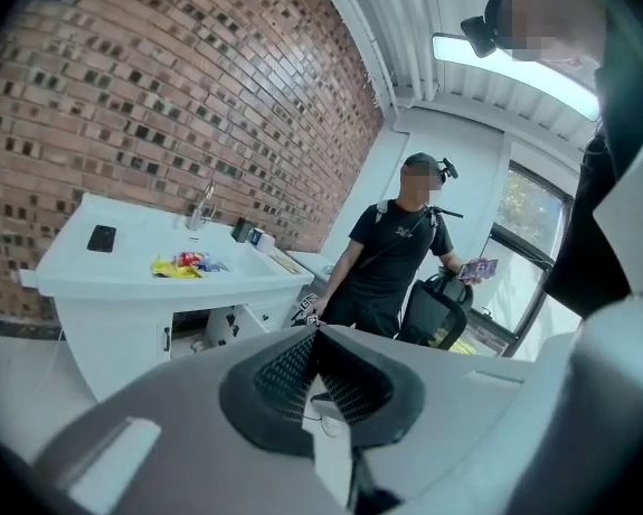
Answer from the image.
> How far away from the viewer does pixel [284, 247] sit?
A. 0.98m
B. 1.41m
B. 1.41m
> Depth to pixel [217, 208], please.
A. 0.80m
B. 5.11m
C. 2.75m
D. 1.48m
A. 0.80m
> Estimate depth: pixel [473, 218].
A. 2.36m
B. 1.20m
B. 1.20m
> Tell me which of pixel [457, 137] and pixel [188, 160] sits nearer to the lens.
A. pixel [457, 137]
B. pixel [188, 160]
B. pixel [188, 160]
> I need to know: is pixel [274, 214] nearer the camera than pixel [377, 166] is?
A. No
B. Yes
B. Yes
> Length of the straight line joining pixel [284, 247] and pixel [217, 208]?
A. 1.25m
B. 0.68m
B. 0.68m
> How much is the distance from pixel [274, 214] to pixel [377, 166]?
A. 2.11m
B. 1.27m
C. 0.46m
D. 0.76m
B. 1.27m
